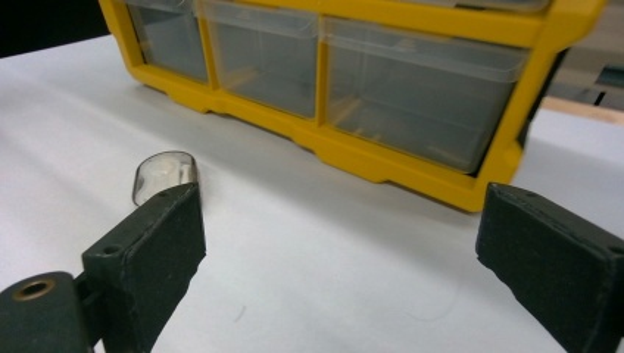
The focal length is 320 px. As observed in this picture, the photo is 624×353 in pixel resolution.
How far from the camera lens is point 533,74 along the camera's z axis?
0.149m

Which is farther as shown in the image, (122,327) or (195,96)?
(195,96)

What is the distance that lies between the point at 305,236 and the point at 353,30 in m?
0.127

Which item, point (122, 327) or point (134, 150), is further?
point (134, 150)

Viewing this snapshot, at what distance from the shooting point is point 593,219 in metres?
0.209

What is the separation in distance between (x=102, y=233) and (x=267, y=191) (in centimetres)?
10.6

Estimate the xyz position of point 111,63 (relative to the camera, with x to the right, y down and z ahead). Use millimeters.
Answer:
(-271, -152, 430)

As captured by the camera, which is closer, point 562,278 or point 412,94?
point 562,278

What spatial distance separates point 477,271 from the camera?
0.177 metres

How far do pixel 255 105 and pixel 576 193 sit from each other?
25.8 cm

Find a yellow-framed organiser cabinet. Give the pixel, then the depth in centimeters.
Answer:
(383, 165), 22.3 centimeters

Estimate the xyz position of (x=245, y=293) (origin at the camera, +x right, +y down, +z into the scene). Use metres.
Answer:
(-0.035, 0.061, 0.166)

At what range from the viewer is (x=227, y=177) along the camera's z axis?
0.241 meters

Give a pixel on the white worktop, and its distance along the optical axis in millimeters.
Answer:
(309,258), 184 millimeters

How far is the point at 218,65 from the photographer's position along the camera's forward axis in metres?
0.288

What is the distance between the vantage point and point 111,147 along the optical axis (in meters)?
0.270

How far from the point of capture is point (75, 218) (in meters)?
0.206

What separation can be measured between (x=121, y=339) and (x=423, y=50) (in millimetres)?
175

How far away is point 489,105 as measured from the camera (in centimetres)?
17.5
